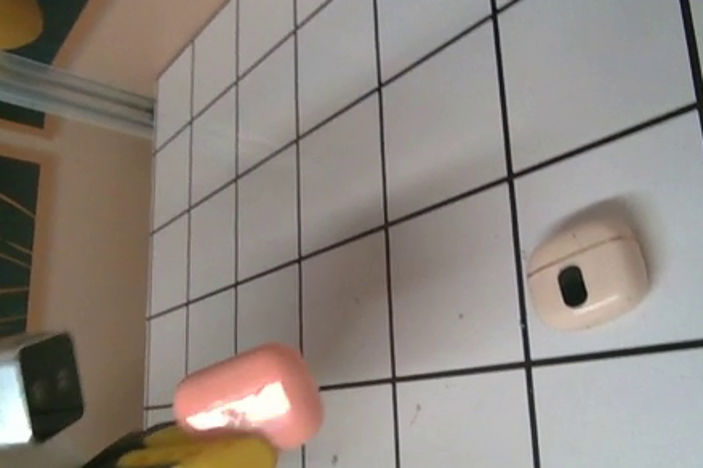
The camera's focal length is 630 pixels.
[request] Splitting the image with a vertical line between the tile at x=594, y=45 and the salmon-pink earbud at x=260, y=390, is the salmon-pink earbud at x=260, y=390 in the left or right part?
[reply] Left.
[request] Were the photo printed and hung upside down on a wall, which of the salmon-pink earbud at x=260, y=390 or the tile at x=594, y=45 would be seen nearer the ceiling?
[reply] The salmon-pink earbud.
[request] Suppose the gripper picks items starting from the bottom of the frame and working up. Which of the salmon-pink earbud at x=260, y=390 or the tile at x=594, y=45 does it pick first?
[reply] The salmon-pink earbud.
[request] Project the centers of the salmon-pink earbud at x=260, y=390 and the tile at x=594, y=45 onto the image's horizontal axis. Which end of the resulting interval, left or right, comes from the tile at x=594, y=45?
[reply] Right.
